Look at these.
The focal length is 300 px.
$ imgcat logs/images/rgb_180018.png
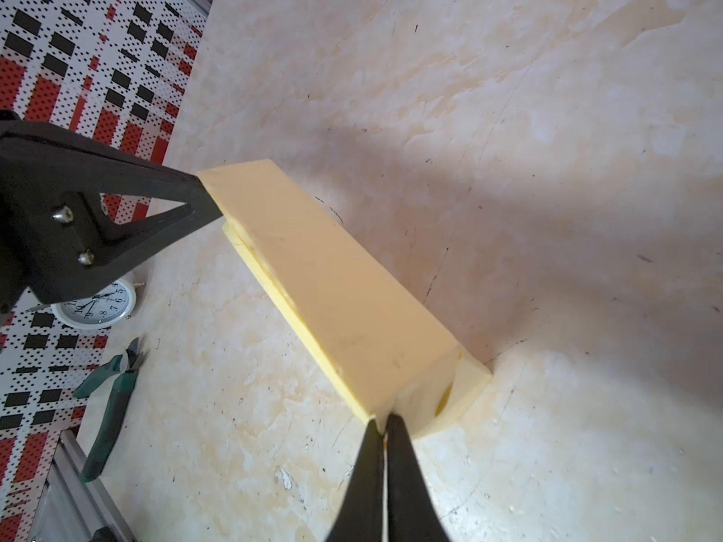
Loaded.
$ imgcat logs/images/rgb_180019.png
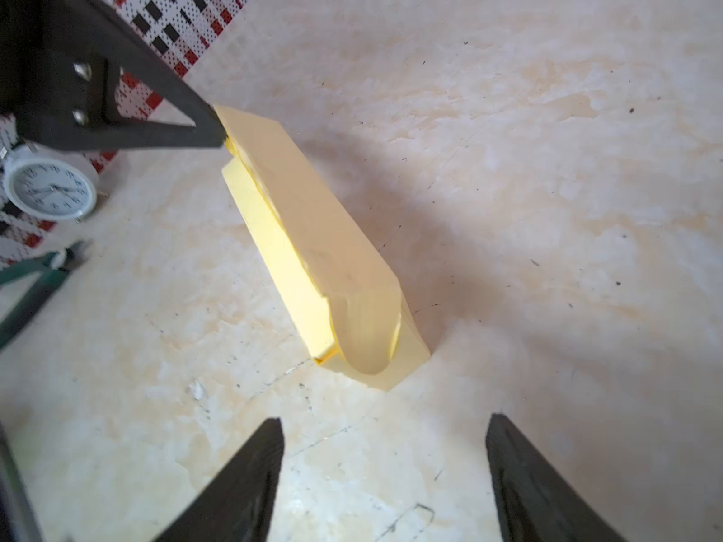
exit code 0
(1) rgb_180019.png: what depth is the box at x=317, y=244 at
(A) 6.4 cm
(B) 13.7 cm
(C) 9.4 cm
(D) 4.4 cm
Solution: (B)
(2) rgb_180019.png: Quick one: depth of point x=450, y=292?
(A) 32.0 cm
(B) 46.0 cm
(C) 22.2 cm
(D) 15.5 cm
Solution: (C)
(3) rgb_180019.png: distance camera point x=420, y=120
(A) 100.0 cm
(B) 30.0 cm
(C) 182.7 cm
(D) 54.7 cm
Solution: (B)
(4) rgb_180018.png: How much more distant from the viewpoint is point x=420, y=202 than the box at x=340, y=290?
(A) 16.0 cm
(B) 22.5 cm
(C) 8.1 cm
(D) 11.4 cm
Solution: (D)
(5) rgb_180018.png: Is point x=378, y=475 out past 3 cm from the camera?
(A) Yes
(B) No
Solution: (A)
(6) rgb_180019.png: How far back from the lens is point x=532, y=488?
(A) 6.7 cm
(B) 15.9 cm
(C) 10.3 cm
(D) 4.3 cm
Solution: (A)
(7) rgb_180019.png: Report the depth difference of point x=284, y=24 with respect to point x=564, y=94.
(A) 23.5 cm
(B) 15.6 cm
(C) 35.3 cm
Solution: (A)
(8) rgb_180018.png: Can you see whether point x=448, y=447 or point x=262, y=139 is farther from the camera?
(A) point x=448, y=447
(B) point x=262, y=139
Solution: (B)
